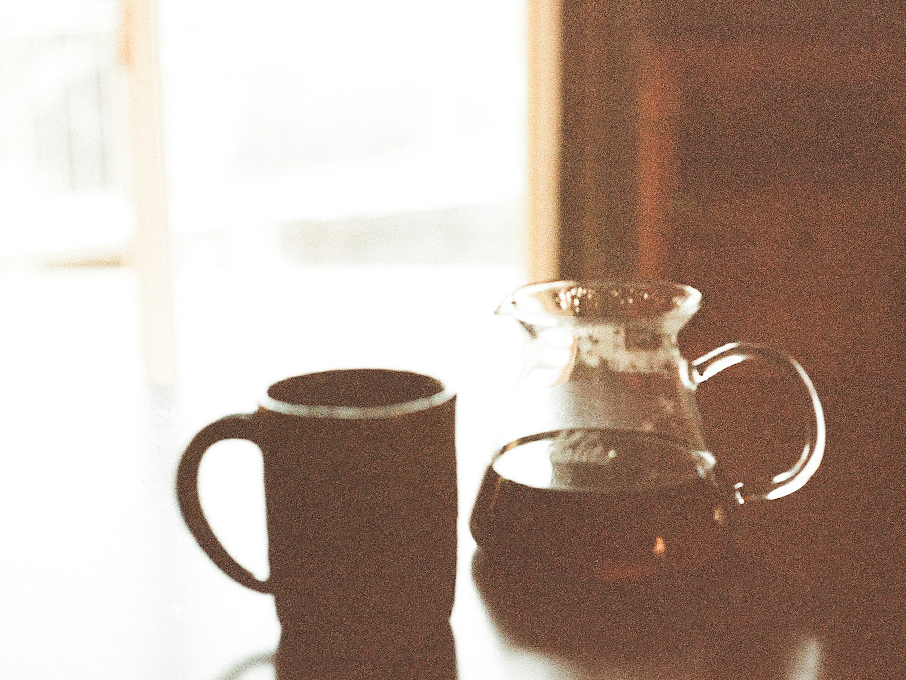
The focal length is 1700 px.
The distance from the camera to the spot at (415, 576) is 68.7 cm.
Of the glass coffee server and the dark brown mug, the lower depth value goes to the dark brown mug.
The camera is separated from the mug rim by 67.5 cm.
